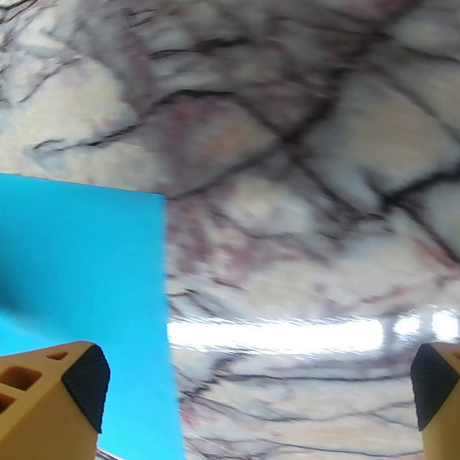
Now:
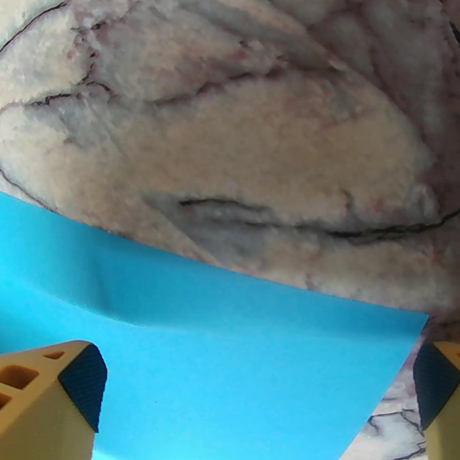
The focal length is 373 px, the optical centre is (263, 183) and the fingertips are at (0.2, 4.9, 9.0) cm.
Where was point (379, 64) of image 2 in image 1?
[94, 47]
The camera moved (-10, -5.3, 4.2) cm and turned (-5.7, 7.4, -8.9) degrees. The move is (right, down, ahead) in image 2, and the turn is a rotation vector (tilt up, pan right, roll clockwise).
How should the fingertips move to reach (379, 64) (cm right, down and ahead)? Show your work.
Same point in image 1: (94, 47)
Lens distortion: too large to triangulate
Estimated depth: about 7.5 cm
Right of the camera: about 2.5 cm
Down from the camera: about -2.6 cm
Offset = (right, down, depth) - fingertips = (2.5, -2.6, 7.5) - (0.2, 4.9, 9.0) = (2.3, -7.5, -1.5) cm
Between the fingers? no
